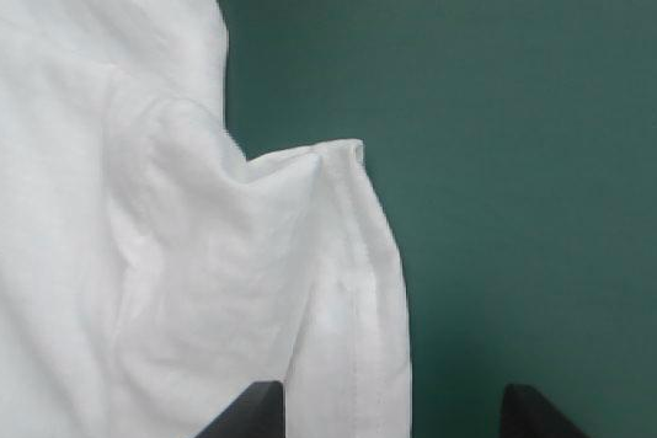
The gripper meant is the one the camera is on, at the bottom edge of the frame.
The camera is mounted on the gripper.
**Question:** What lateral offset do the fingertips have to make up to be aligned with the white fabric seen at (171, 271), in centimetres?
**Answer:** 7.6cm left

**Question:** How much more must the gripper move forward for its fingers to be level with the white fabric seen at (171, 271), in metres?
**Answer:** 0.095m

